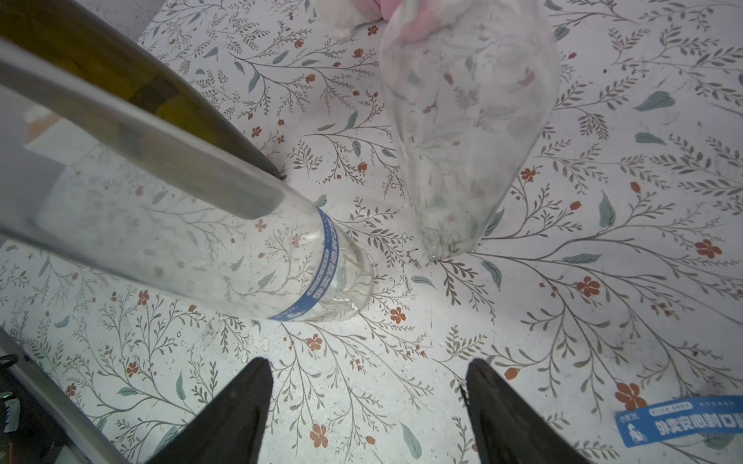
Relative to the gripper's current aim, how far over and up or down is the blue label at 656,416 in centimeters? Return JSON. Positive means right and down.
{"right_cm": 20.9, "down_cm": 11.2}
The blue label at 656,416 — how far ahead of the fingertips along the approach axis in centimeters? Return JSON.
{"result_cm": 5.1}
